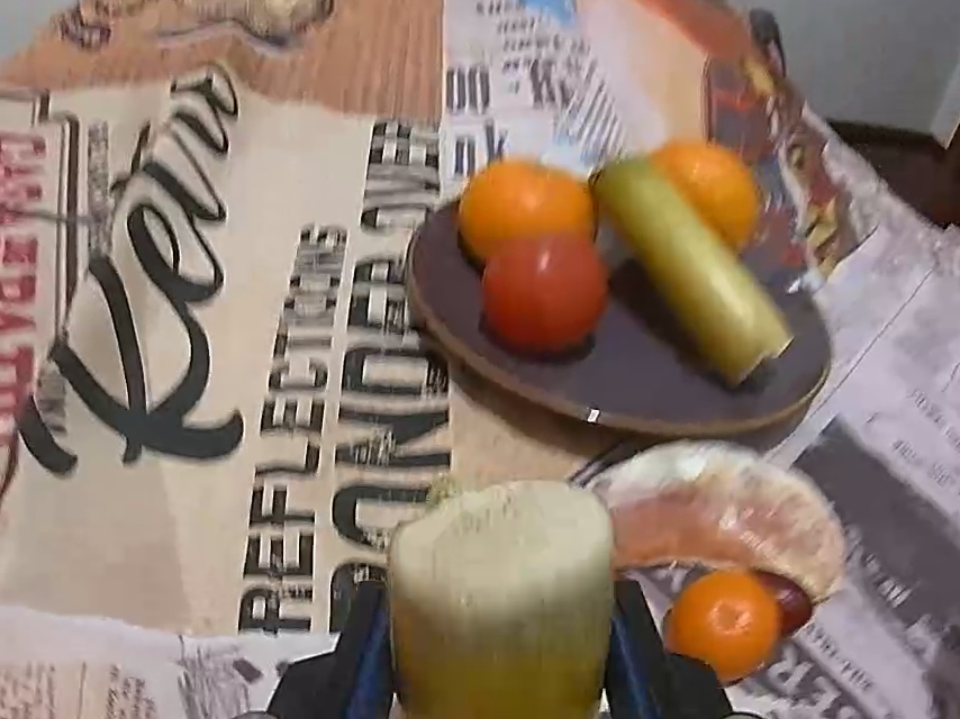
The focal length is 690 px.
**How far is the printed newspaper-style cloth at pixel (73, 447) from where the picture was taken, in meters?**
It's about 0.215 m away.

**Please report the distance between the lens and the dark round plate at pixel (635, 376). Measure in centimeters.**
27.8 cm.

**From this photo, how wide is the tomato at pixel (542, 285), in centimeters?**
Around 4.7 cm across.

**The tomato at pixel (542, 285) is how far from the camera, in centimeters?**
Around 25.2 cm.

